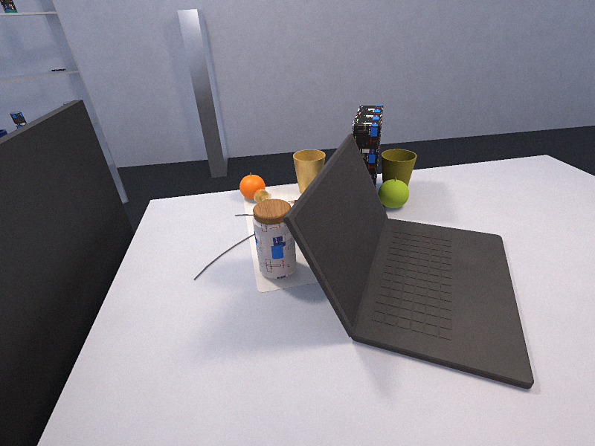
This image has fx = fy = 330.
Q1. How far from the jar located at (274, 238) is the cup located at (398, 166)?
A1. approx. 40.9 centimeters

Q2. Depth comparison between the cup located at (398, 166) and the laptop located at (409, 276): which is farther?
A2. the cup

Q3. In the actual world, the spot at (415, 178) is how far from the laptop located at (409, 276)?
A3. approx. 43.7 centimeters

